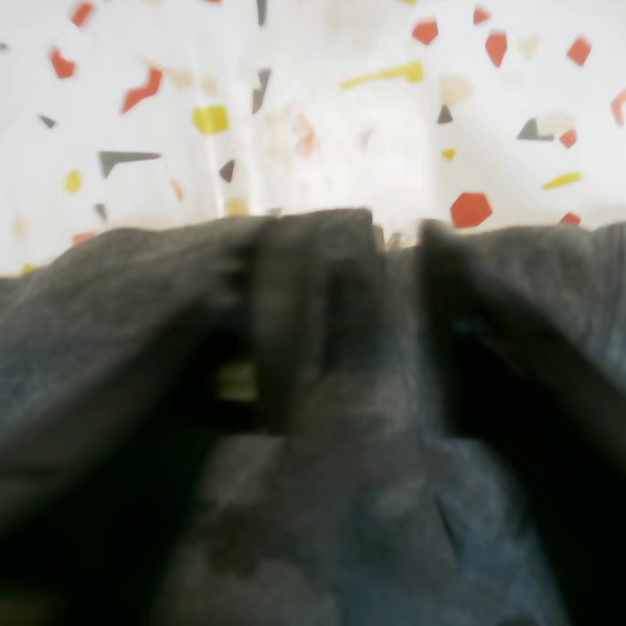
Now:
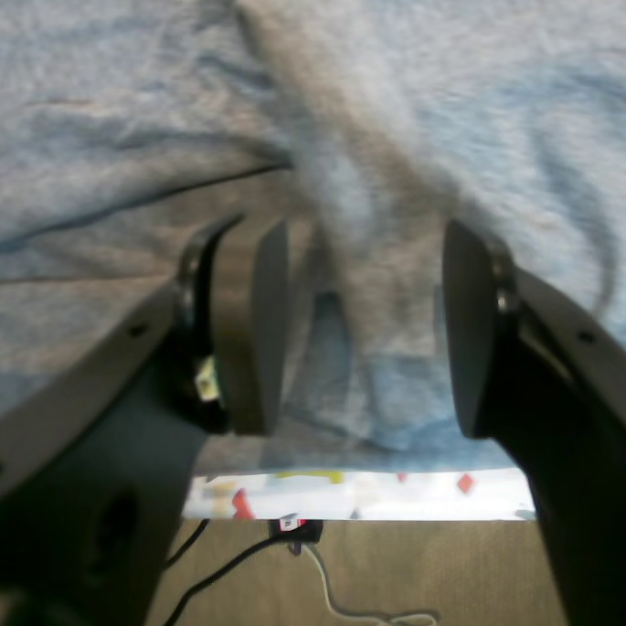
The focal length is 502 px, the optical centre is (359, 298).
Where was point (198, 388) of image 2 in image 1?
on the gripper
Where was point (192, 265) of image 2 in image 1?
on the gripper
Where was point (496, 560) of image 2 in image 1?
out of view
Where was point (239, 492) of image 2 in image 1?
out of view
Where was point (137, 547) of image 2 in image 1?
on the gripper
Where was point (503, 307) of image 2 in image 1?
on the gripper
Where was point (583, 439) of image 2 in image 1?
on the gripper
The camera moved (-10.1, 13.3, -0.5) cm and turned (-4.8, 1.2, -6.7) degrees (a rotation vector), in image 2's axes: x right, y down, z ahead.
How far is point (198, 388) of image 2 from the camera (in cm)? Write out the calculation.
Match in image 1: it moves with the camera, so can't triangulate
Estimated depth ≈ 9.1 cm
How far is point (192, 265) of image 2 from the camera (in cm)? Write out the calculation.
Match in image 1: it moves with the camera, so can't triangulate
Estimated depth ≈ 9.0 cm
